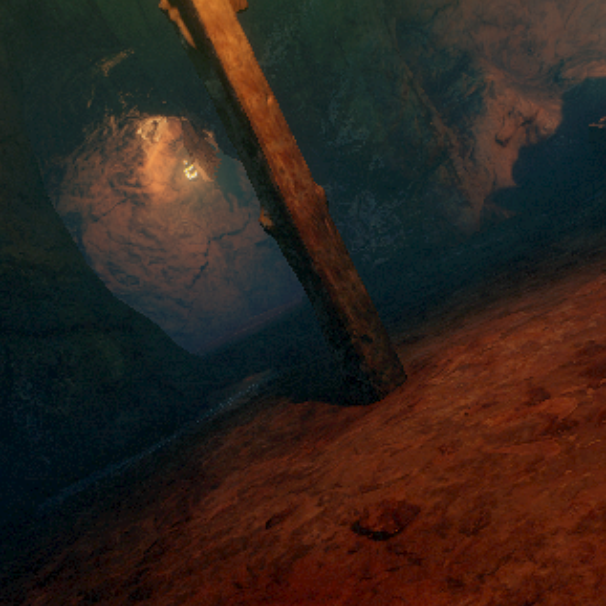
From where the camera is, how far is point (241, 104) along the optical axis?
3.82 metres

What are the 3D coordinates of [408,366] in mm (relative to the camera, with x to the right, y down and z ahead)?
(786, 485, 4474)

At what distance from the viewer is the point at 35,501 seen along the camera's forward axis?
6.02 meters

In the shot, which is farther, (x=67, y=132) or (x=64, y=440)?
(x=67, y=132)

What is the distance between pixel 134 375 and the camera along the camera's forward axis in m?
7.17

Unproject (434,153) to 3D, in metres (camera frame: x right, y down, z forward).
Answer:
(2.18, -2.37, 10.25)

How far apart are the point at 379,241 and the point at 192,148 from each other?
466 centimetres

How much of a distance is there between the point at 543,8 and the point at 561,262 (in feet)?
29.2

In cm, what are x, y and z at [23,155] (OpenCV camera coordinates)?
(-309, -158, 724)

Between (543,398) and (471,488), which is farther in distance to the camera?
(543,398)

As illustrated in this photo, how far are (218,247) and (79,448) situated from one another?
37.0 ft

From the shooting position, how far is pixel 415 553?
2.00 m

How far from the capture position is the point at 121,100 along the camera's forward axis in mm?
11963

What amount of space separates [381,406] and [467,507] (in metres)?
1.61

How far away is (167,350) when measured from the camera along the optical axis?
764cm

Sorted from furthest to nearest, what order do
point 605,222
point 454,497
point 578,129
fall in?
point 578,129 > point 605,222 > point 454,497

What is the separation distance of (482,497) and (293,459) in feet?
5.99

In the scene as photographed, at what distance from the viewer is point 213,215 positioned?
17.9 metres

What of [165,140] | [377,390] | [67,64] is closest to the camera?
[377,390]

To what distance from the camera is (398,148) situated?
404 inches

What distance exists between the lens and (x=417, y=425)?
2.98 metres

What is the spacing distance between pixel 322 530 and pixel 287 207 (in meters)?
2.07

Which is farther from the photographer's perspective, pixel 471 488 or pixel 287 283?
pixel 287 283
